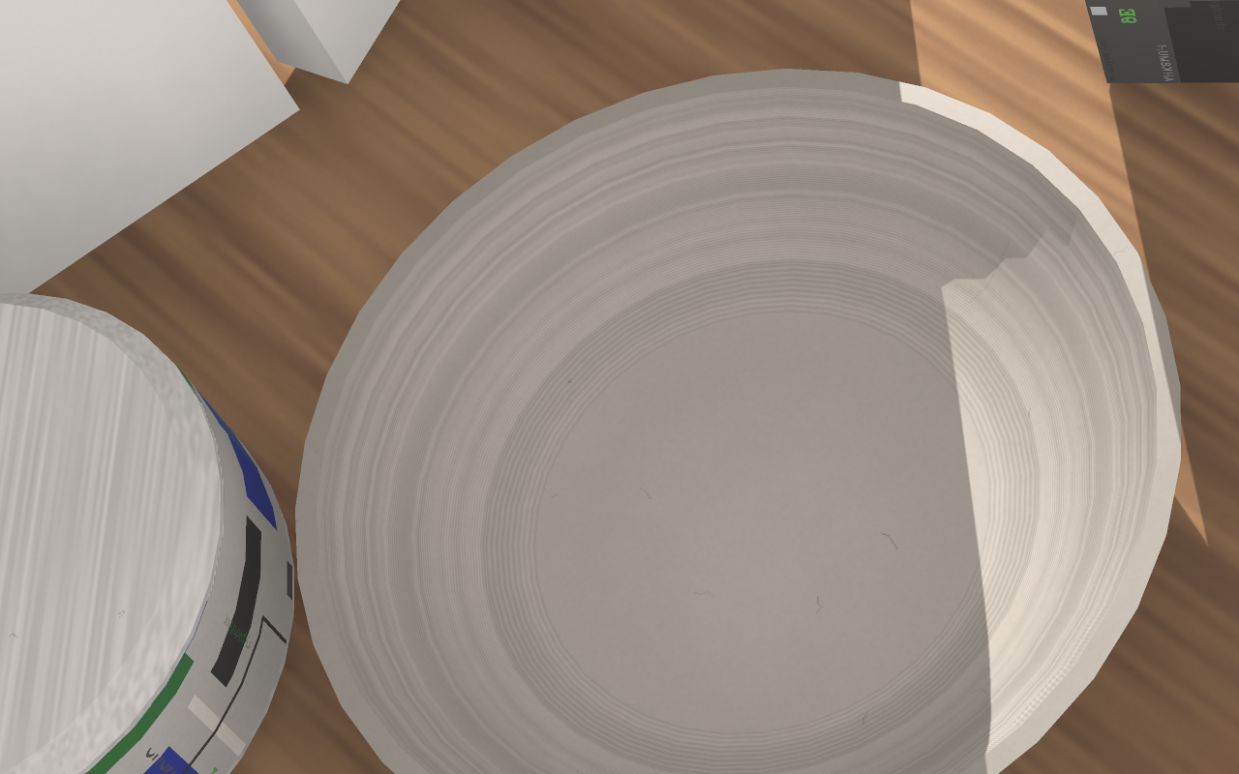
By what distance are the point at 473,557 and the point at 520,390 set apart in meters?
0.026

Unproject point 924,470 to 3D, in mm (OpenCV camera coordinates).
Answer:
(41, 11, 418)

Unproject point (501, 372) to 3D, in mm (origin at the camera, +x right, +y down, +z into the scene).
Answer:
(-17, -2, 439)

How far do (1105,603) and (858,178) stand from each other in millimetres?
80

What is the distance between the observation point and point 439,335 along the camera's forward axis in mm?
436

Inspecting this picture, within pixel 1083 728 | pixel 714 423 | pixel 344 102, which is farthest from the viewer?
pixel 344 102

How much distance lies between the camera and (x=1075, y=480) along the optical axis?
1.327ft

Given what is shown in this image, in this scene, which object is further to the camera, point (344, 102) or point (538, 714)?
point (344, 102)

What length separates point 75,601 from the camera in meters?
0.409

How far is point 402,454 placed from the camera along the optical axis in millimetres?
431

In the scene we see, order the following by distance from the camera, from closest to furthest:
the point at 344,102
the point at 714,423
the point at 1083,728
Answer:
the point at 1083,728 < the point at 714,423 < the point at 344,102

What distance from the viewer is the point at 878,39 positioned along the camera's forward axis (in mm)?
459

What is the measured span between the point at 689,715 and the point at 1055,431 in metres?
0.062

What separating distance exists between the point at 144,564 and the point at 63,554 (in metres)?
0.012

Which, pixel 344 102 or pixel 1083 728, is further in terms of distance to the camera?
pixel 344 102

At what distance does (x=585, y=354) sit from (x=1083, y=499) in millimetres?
79

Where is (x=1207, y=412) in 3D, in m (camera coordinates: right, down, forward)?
(0.079, 0.003, 0.415)

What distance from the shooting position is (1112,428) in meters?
0.401

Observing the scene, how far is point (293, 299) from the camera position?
0.467m

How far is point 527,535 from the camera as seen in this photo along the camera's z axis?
430 millimetres

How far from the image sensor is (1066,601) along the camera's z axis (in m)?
0.394

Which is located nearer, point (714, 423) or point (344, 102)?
point (714, 423)

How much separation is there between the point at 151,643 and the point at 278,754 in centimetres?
3.4
